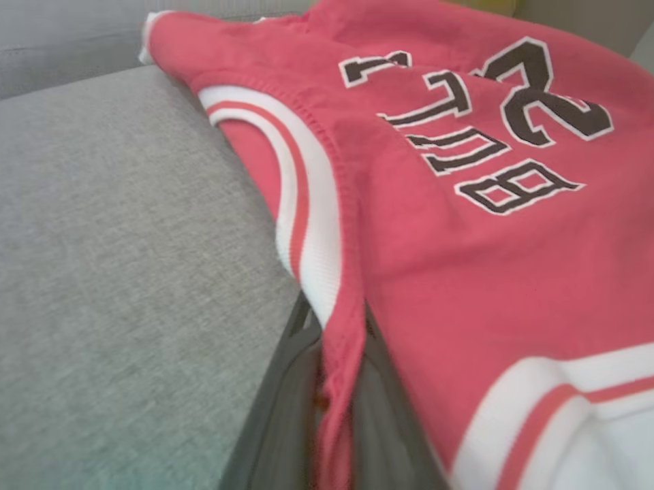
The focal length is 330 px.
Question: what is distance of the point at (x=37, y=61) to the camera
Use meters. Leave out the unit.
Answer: 0.331

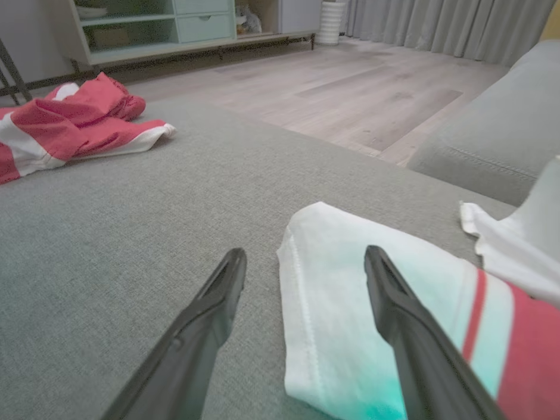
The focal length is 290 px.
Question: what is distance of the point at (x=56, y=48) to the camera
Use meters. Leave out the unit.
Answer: 1.743

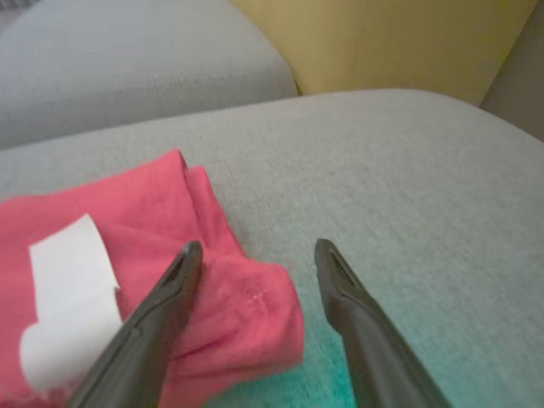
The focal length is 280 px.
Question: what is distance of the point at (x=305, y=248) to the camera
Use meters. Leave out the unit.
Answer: 0.135

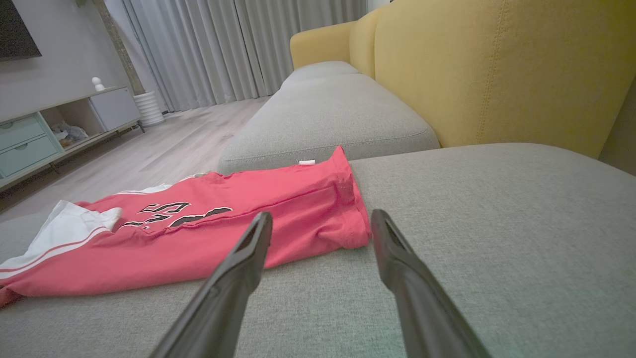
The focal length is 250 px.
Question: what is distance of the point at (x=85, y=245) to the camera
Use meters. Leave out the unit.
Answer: 0.252

